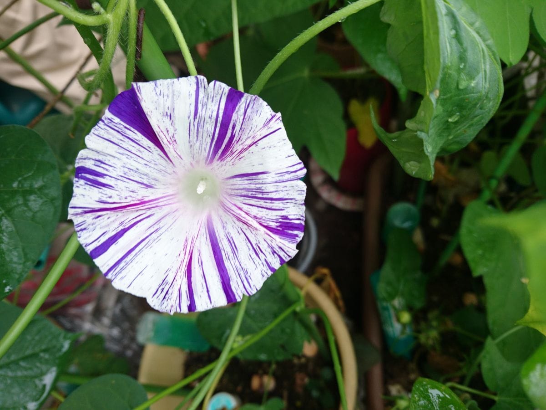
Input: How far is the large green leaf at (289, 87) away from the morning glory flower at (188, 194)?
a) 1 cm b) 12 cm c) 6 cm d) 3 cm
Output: b)
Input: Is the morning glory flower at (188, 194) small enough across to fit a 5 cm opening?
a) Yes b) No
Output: b)
